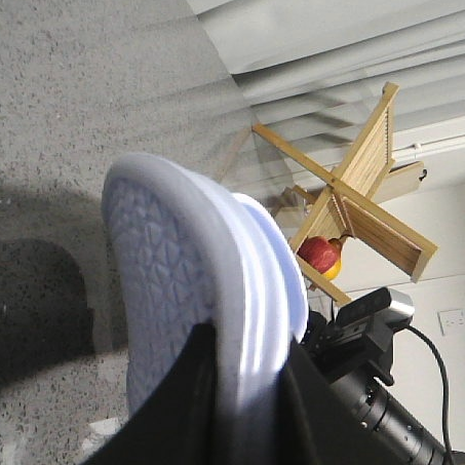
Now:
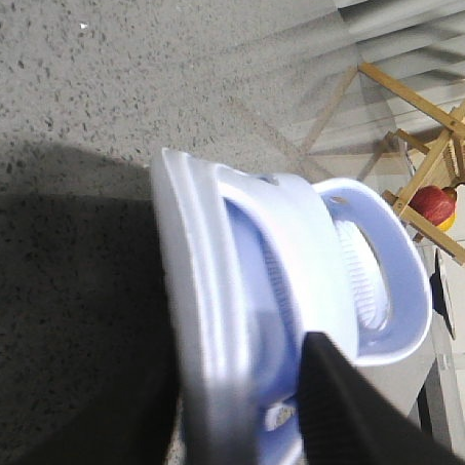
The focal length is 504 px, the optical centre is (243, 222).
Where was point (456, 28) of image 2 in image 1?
[338, 97]
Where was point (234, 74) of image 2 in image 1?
[107, 126]
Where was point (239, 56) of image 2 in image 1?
[114, 111]
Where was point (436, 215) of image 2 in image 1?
[322, 263]
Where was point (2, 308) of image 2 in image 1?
out of view
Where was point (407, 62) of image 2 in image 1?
[298, 125]
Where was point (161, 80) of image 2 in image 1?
[22, 127]
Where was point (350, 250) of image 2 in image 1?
hidden
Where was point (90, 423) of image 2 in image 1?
on the gripper
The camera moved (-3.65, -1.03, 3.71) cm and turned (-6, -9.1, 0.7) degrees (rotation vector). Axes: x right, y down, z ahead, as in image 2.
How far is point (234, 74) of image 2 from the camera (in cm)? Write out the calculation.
In image 1: (107, 126)
Lens distortion: small
With the camera's turn undone = (107, 126) rotated by (6, 9.1, -0.7) degrees = (186, 75)
Disparity in x = 186 - 234 = -48 px
Pixels from centre = 186 - 243 = -57 px
Depth = (focal length · move right - pixels from centre · move ahead) / disparity = (504 · (-3.65) - (-57) · 3.71) / (-48) = (-1839.6 - (-211.47)) / (-48) = -1628.13 / (-48) = 33.9 cm
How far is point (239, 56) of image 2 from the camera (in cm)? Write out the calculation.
In image 1: (114, 111)
Lens distortion: small
With the camera's turn undone = (114, 111) rotated by (6, 9.1, -0.7) degrees = (193, 59)
Disparity in x = 193 - 239 = -46 px
Pixels from centre = 193 - 243 = -50 px
Depth = (focal length · move right - pixels from centre · move ahead) / disparity = (504 · (-3.65) - (-50) · 3.71) / (-46) = (-1839.6 - (-185.5)) / (-46) = -1654.1 / (-46) = 36.0 cm
